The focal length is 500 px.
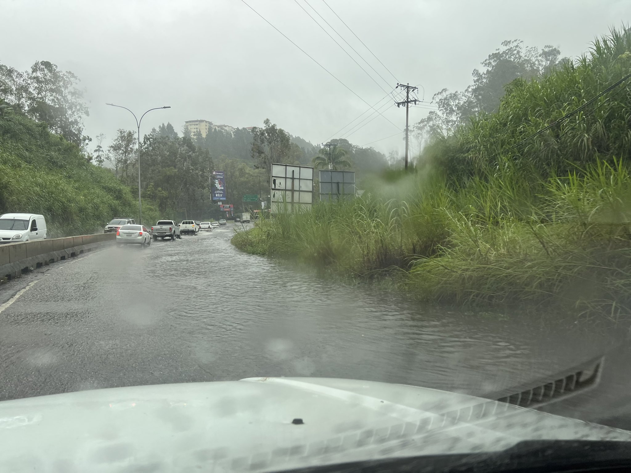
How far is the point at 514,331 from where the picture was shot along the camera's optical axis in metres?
6.39

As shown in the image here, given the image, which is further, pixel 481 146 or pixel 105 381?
pixel 481 146

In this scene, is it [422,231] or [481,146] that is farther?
[481,146]

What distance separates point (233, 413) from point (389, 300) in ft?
22.8

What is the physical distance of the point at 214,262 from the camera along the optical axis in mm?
17609

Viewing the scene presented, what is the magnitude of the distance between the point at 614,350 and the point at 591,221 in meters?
2.11

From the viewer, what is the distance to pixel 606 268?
637 centimetres

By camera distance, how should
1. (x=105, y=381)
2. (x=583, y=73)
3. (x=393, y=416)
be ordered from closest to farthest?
(x=393, y=416)
(x=105, y=381)
(x=583, y=73)

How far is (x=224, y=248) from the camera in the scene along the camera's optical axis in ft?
84.3

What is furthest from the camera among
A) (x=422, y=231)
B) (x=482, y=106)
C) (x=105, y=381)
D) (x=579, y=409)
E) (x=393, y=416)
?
(x=482, y=106)

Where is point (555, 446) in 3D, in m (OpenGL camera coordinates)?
(0.91, -0.80, -1.89)

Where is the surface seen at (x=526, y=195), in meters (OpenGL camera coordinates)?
(4.09, 0.80, -9.63)

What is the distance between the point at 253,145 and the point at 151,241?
27.9 metres

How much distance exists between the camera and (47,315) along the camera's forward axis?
7.88 meters

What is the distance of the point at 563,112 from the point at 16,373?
1247 cm

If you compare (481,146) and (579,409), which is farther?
(481,146)

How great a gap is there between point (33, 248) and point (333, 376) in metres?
14.9

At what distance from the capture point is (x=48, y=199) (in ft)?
113

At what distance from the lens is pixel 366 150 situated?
17.8m

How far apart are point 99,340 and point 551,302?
6040 millimetres

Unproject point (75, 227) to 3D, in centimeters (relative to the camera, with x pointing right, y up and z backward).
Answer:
(-1823, 71, -3769)

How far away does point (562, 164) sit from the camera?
39.4ft

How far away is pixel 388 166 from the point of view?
54.3 ft
